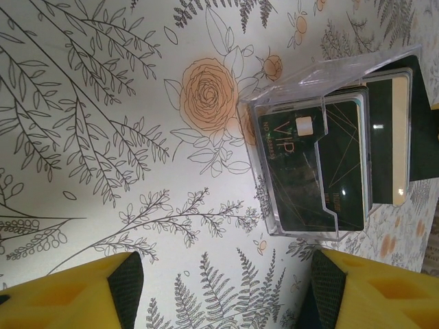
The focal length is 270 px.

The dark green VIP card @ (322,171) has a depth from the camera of 15.2 cm.
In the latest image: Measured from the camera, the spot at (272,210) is 20.1 cm away.
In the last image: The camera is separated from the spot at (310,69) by 19.7 cm.
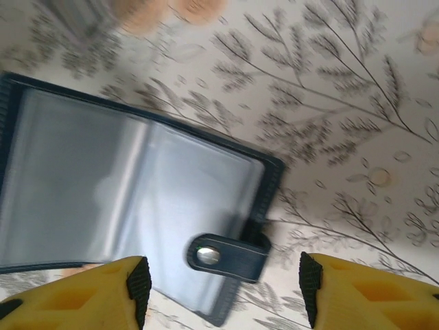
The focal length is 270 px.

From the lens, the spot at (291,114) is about 14.2 cm away.
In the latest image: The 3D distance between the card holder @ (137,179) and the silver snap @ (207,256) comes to 7.2 cm.
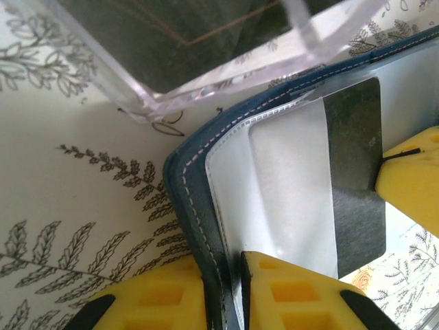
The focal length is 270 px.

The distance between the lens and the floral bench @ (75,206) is 6.7 cm.
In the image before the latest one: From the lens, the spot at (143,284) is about 8.7 cm away.
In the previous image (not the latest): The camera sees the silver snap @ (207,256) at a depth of 13.3 cm.
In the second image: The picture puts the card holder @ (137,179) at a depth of 17.4 cm.
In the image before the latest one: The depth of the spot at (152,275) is 17.4 cm.
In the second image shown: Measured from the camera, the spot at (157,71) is 16.5 cm away.
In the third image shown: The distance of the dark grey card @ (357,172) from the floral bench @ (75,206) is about 9.9 cm.
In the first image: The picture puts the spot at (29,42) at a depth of 9.1 cm.
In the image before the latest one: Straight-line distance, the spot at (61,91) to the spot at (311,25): 12.8 cm.
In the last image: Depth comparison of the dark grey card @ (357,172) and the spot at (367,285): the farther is the spot at (367,285).
